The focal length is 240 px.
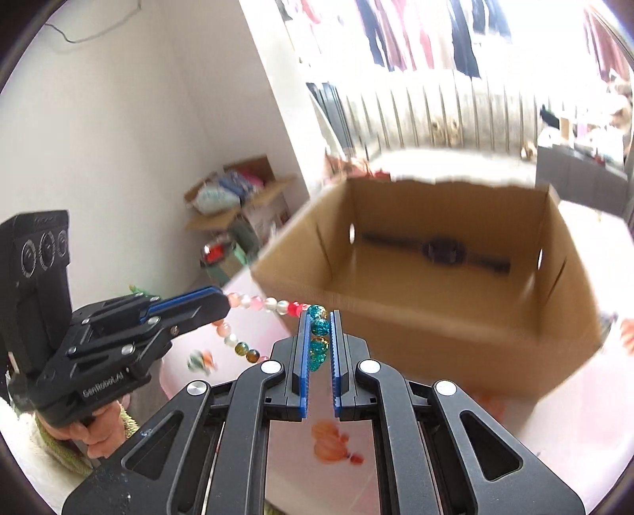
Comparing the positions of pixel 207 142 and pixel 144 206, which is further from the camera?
pixel 207 142

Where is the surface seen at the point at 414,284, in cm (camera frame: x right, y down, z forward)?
(11.0, 3.2, 27.2)

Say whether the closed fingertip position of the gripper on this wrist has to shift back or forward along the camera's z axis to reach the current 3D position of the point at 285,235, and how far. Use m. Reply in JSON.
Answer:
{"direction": "forward", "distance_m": 0.120}

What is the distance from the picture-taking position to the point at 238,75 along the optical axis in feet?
2.631

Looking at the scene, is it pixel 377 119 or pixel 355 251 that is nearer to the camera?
pixel 355 251

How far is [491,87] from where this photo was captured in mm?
1184

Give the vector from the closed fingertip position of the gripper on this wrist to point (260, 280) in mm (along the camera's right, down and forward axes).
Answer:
(-54, -17, 76)

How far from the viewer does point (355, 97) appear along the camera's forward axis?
72.58 inches

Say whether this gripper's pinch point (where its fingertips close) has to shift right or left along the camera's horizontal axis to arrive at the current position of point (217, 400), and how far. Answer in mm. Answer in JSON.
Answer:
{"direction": "left", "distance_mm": 33}

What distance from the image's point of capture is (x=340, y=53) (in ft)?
5.152

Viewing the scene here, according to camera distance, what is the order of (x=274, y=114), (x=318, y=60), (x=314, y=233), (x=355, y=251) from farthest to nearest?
(x=318, y=60)
(x=274, y=114)
(x=355, y=251)
(x=314, y=233)

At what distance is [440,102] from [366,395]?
2.182 metres

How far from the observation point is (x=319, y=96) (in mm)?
1203

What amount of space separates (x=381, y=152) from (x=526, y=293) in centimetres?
208.6

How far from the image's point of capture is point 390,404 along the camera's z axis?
57mm

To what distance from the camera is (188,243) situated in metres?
1.171

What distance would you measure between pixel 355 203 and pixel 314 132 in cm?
93.0

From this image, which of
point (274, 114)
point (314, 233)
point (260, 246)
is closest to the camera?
point (314, 233)

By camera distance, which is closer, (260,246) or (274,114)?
(274,114)

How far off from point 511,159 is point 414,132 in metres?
0.887

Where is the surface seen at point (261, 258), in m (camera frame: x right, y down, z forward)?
(-0.055, 0.001, 0.221)

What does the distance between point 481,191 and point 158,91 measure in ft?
4.592

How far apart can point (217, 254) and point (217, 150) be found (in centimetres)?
62.1

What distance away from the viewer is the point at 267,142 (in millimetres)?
1007

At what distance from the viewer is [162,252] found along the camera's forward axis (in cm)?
105.4

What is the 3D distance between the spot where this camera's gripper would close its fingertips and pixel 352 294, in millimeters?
168

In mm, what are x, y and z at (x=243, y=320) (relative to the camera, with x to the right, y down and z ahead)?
(-105, 85, 310)
